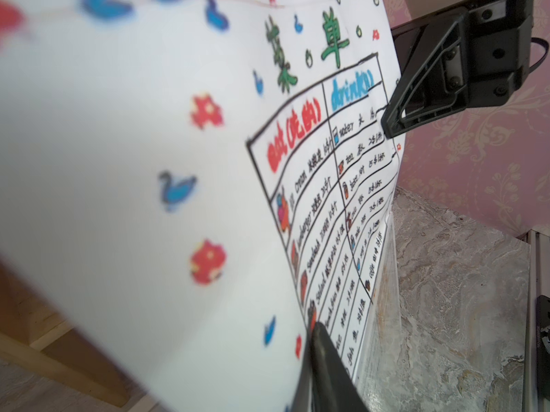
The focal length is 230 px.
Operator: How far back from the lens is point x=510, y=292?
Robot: 46 centimeters.
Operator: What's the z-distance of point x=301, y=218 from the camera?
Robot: 8 centimeters.
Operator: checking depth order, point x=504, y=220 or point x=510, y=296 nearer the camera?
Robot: Point x=510, y=296.
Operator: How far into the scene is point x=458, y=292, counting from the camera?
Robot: 47 centimeters.
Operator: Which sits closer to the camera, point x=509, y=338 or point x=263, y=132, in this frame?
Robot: Point x=263, y=132.
